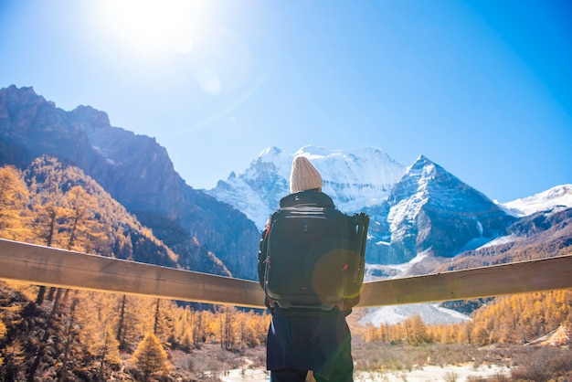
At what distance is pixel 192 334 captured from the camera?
5444cm

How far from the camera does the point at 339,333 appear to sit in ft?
6.08

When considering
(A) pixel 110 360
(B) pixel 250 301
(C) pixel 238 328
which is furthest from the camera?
(C) pixel 238 328

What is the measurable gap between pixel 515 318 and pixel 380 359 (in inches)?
1869

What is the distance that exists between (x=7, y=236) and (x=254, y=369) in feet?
93.4

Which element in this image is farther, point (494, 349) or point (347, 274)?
point (494, 349)

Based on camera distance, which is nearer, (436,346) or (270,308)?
(270,308)

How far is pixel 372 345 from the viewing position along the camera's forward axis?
2404 inches

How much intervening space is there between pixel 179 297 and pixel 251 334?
67.8m

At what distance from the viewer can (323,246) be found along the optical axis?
1.74 metres

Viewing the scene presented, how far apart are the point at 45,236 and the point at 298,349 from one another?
23866mm

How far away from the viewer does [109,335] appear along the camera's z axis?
2412cm

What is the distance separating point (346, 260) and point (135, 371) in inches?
1119

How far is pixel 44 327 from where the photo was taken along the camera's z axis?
72.1ft

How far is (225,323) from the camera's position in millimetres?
59281

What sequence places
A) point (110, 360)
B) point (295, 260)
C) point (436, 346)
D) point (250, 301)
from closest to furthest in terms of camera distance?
point (295, 260)
point (250, 301)
point (110, 360)
point (436, 346)

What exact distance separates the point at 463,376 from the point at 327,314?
13.0ft

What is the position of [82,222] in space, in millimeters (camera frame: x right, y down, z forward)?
(-12331, 1912, 21734)

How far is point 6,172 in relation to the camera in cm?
1902

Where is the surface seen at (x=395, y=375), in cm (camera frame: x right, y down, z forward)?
(209, 352, 685)

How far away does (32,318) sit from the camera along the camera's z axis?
72.7 ft

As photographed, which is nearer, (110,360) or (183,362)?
(110,360)

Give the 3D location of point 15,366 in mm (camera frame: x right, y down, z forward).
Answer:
(-13762, 8935, 18203)
